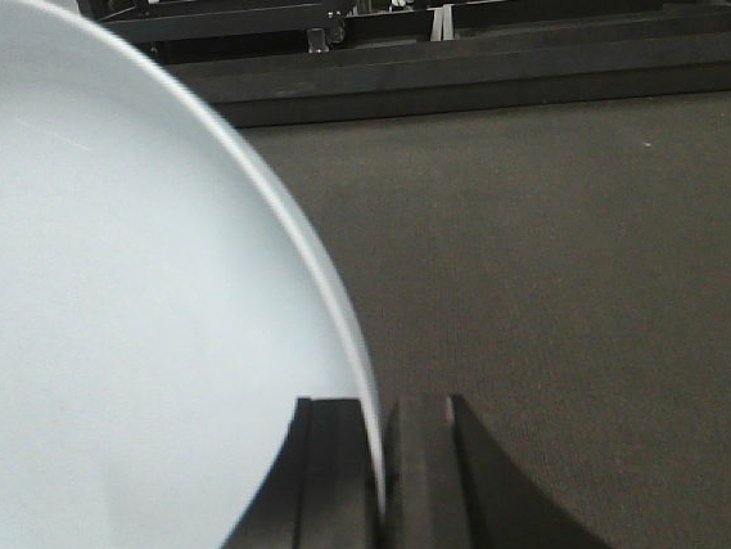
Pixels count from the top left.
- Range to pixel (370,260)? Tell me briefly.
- Roughly 622 mm.
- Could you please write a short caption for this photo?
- A smooth white round object in front of a gripper above a dark brown surface.
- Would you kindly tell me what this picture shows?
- The picture shows a large, pale, round-edged object close to the camera, with dark gripper fingers at the bottom and a plain brownish surface behind.
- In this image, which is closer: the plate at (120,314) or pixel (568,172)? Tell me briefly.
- Should be the plate at (120,314).
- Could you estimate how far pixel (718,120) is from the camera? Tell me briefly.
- About 774 mm.
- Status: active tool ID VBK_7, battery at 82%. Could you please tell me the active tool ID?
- The active tool ID is VBK_7.
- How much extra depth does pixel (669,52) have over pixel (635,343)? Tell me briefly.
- Depth difference is 364 mm.
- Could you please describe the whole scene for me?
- A smooth white object with a curved rim fills much of the left side, overlapping the dark gripper fingers at the bottom. Behind it is a plain, dark brownish-grey surface. Along the top there is a dark horizontal edge with some black frame-like structures beyond it.
